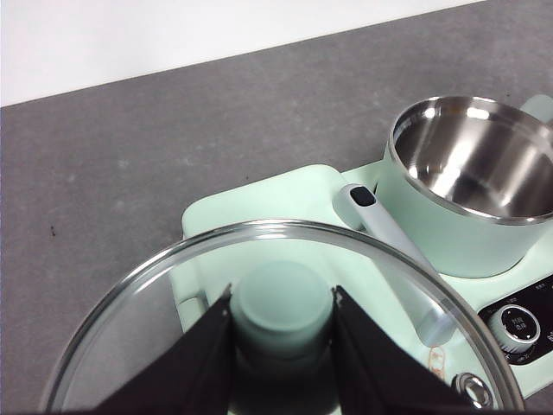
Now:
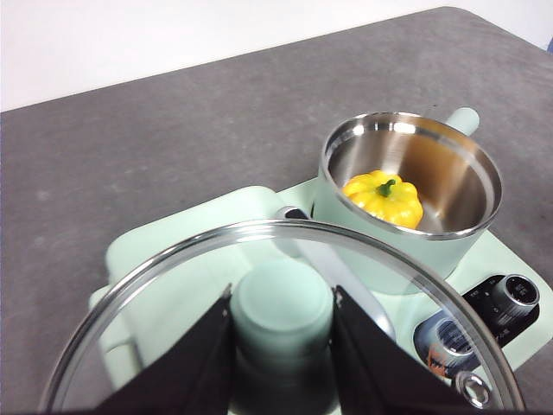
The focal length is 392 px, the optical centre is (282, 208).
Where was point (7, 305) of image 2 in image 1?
[90, 259]
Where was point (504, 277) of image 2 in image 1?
out of view
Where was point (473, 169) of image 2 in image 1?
[547, 156]
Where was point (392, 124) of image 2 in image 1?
[464, 109]
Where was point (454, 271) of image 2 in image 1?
[520, 261]
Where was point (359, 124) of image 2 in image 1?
[431, 107]
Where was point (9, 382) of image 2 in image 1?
hidden
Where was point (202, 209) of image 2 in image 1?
[269, 183]
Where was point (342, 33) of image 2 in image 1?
[412, 18]
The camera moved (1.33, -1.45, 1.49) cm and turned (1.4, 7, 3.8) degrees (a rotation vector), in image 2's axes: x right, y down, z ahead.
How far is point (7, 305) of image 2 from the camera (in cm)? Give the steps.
Same point in image 1: (90, 259)
Lens distortion: small
Corrected for the turn = (90, 259) rotated by (-1.4, -7, -3.8) degrees = (30, 288)
Shift in x = 30 - 7 = 23 px
Pixels from centre = 30 - 282 = -252 px
Depth = (focal length * move right - pixels from centre * move ahead) / shift = (392 * 1.33 - (-252) * 1.49) / 23 = (521.36 - (-375.48)) / 23 = 896.84 / 23 = 39.0 cm
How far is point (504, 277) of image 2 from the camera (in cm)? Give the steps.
Same point in image 1: out of view, so can't triangulate
Estimated depth ~ 36.4 cm
